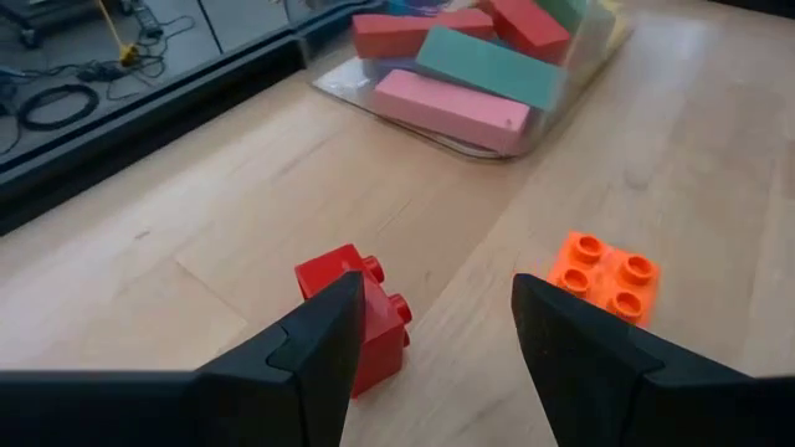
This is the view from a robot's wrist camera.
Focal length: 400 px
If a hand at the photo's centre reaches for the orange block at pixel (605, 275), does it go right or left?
right

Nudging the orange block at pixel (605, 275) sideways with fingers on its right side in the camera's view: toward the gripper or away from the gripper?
toward the gripper

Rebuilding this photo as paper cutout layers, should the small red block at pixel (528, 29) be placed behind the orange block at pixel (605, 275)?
yes

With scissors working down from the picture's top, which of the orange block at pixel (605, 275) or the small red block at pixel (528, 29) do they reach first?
the small red block

